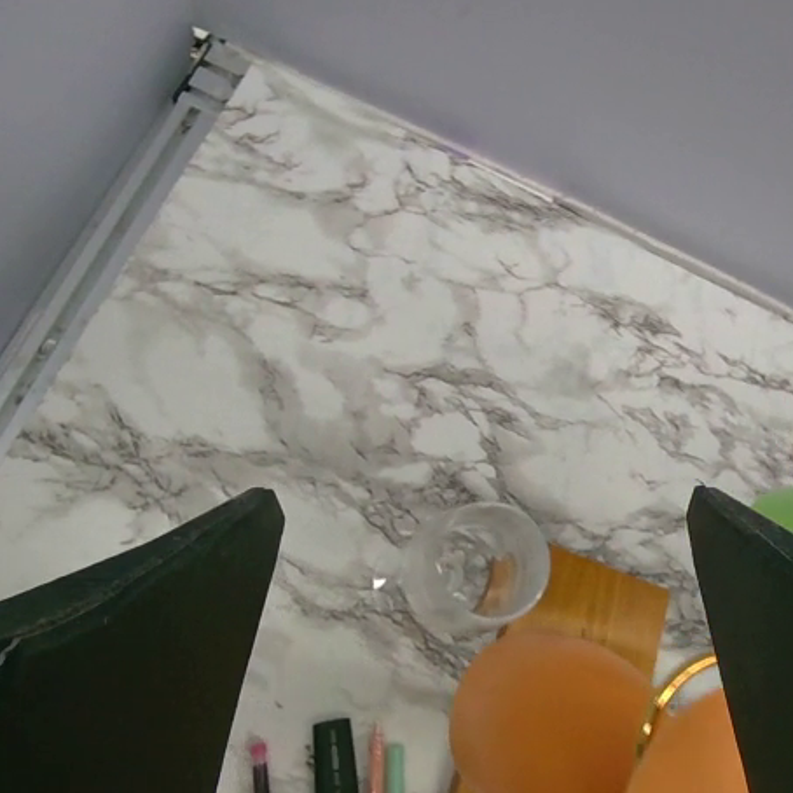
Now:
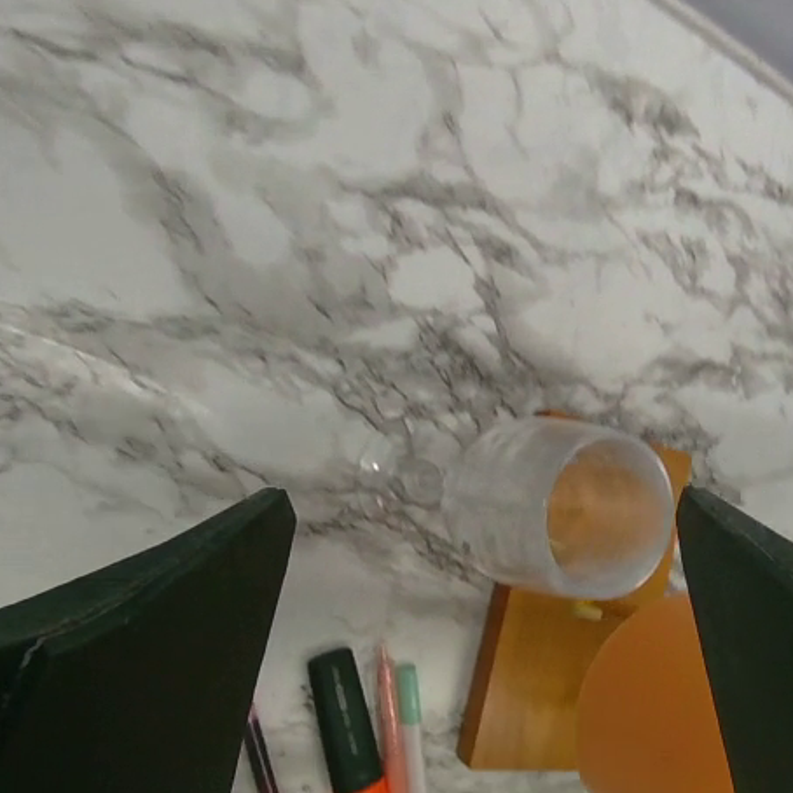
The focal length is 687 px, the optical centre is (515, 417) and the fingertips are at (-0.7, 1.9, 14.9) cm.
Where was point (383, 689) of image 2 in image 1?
[373, 760]
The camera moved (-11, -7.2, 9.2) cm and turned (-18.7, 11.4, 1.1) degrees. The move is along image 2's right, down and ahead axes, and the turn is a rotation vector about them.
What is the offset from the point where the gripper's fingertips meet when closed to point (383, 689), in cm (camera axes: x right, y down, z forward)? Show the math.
In image 1: (373, 760)
Lens distortion: small
Corrected for the turn = (373, 760) rotated by (18.7, -11.4, -1.1) degrees = (249, 526)
Parallax in y = 526 - 689 = -163 px
Pixels from centre = 526 - 417 = 109 px
Depth = (focal length × move down - pixels from centre × move ahead) / parallax = (687 × (-7.2) - 109 × 9.2) / (-163) = (-4946.4 - 1002.8) / (-163) = -5949.2 / (-163) = 36.5 cm
Right of the camera = (x - centre x) × depth / focal length = (383 - 515) × 36.5 / 687 = -7.0 cm
Down from the camera = (y - centre y) × depth / focal length = (689 - 417) × 36.5 / 687 = 14.5 cm
Offset = (right, down, depth) - fingertips = (-7.0, 14.5, 36.5) - (-0.7, 1.9, 14.9) = (-6.3, 12.6, 21.6) cm
Is that point where the fingertips would close? no
